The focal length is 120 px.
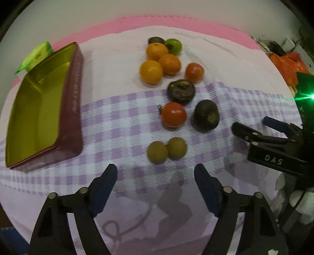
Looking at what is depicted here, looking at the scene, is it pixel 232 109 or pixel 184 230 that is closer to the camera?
pixel 184 230

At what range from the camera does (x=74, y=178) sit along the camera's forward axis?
0.126 metres

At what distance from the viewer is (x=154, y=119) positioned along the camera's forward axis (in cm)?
16.0

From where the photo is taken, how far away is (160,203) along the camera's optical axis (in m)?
0.126

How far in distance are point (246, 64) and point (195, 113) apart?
0.288 m

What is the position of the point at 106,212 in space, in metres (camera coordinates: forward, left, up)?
(0.117, 0.061, -0.098)

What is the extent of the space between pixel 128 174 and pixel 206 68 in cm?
21.8

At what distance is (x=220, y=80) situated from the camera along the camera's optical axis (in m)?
0.189

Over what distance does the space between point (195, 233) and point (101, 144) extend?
17.3 centimetres

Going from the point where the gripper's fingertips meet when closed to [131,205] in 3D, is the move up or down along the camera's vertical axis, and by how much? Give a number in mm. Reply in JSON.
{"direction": "down", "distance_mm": 50}

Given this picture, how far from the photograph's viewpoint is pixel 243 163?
14.6 centimetres

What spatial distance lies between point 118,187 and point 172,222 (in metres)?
0.081

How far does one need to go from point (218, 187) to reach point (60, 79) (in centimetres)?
31.0

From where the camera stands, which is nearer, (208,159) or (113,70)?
(208,159)

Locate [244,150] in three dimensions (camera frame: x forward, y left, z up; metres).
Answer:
(0.150, -0.135, -0.026)

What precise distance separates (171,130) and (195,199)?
0.311 feet

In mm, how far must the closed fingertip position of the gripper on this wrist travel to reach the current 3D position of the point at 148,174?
17

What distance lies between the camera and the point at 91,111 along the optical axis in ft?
0.522

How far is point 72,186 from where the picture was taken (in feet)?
0.400

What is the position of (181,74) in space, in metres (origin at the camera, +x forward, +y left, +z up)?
(0.191, -0.044, 0.104)

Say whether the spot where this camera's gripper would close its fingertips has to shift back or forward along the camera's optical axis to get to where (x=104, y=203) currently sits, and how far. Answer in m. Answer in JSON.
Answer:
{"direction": "back", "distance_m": 0.058}

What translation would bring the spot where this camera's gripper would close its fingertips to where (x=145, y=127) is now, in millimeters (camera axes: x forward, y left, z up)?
(24, 14, 42)

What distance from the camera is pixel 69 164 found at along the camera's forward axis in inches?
5.17

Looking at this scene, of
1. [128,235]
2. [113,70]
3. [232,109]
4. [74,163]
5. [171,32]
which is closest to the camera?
[128,235]

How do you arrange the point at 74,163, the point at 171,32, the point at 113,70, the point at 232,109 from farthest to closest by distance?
1. the point at 171,32
2. the point at 113,70
3. the point at 232,109
4. the point at 74,163

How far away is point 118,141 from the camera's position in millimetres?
146

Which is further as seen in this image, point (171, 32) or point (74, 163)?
point (171, 32)
